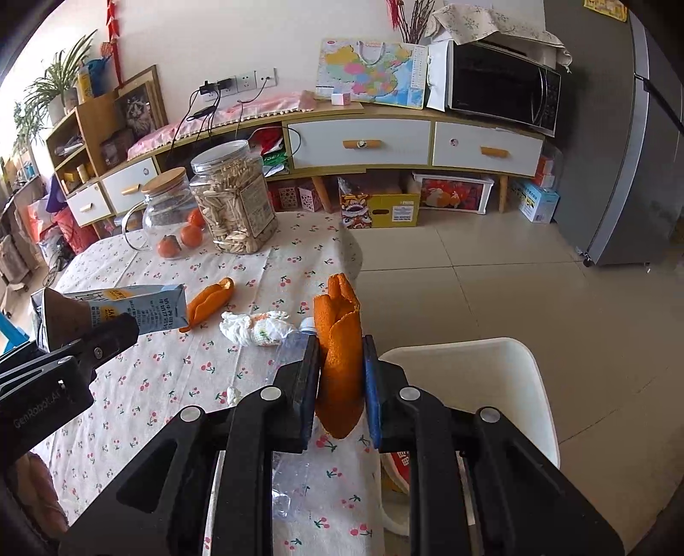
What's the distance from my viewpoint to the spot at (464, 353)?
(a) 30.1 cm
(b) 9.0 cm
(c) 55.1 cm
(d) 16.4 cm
a
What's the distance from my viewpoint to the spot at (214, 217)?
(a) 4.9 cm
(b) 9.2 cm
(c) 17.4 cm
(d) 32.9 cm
d
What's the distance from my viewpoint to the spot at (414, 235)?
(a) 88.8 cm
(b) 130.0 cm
a
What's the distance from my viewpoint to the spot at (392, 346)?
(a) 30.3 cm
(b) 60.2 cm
b
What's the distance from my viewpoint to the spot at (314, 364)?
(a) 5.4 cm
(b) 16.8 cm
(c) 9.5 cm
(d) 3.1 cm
c
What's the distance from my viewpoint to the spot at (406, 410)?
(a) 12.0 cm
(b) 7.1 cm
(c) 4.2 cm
b
